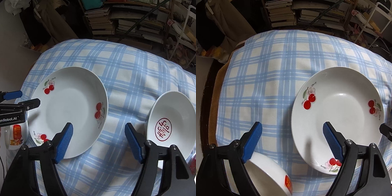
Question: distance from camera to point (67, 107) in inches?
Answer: 7.3

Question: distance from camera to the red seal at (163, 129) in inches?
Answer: 5.0

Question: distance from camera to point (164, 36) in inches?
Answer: 19.3

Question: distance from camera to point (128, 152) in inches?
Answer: 5.0

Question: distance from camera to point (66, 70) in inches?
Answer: 7.8

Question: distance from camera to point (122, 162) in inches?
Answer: 4.8

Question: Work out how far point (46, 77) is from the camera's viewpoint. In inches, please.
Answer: 7.9

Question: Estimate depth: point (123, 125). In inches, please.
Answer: 5.8

